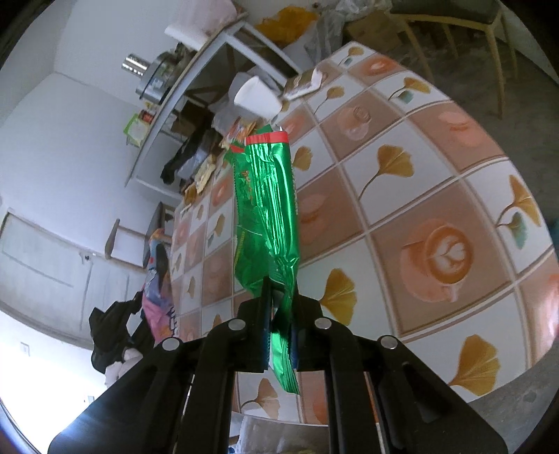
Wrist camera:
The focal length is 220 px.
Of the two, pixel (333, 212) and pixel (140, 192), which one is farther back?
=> Pixel (140, 192)
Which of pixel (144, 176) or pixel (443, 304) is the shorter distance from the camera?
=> Pixel (443, 304)
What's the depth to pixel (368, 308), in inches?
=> 6.1 in
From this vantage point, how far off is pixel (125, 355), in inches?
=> 9.5 in
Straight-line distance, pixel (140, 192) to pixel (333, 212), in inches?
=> 78.1 in
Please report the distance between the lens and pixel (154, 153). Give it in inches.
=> 58.9 in
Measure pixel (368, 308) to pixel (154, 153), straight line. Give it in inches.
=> 73.5 in
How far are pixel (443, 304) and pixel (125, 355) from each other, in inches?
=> 16.4 in
